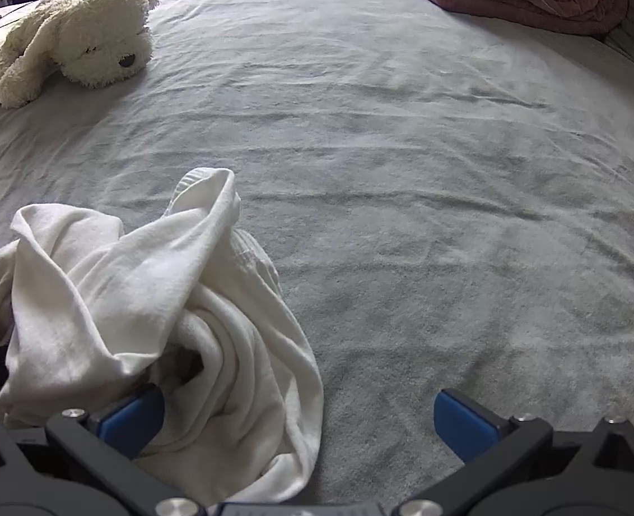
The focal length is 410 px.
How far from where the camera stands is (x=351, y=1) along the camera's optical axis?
1.875ft

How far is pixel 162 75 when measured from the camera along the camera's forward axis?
1.171 feet

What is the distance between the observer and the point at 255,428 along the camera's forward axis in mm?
126

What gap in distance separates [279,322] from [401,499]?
3.02 inches

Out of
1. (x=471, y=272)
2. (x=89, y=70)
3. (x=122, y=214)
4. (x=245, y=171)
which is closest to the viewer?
(x=471, y=272)

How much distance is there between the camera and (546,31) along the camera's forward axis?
580 millimetres

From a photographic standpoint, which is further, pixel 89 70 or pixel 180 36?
pixel 180 36

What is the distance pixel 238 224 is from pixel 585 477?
0.189m

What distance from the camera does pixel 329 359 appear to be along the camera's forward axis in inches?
6.27

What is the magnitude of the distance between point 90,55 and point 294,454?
1.301 ft

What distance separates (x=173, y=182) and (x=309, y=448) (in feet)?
0.580

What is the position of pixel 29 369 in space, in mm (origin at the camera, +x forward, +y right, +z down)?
(100, -86, 32)

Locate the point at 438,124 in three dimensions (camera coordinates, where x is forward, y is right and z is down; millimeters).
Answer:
(293, 91, -101)

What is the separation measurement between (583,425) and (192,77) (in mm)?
387

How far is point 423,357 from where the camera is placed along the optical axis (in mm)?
160

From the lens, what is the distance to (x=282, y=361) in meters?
0.142

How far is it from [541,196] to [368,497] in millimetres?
216

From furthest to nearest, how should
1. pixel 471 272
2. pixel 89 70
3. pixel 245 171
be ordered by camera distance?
pixel 89 70, pixel 245 171, pixel 471 272

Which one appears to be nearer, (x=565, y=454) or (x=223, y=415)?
(x=565, y=454)

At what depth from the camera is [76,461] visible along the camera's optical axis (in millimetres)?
60

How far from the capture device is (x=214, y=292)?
13.1 centimetres

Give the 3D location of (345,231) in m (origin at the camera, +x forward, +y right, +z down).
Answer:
(0.210, 0.014, -0.013)

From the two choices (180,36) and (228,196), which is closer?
(228,196)
